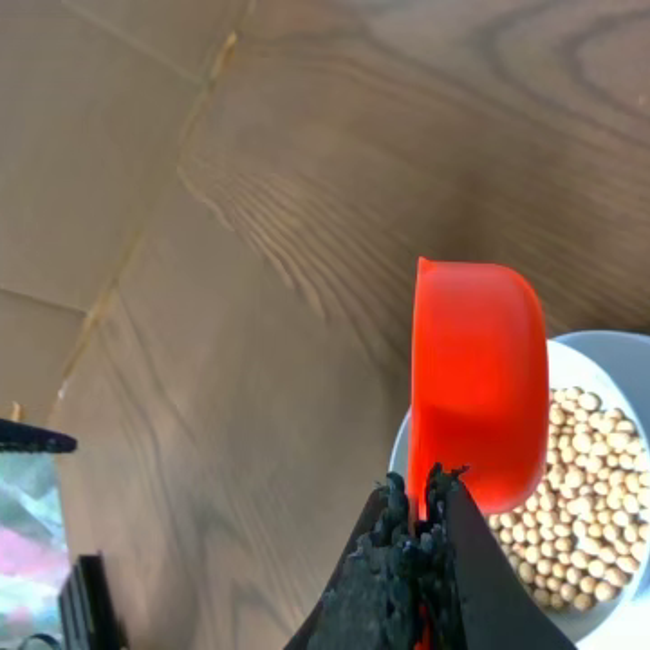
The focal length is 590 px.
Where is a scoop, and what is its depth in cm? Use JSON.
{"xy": [477, 322], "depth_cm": 13.2}
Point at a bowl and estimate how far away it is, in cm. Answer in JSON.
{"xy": [575, 371], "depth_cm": 23.3}
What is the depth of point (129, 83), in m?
0.787
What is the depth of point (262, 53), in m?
0.741
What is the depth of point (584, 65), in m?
0.367
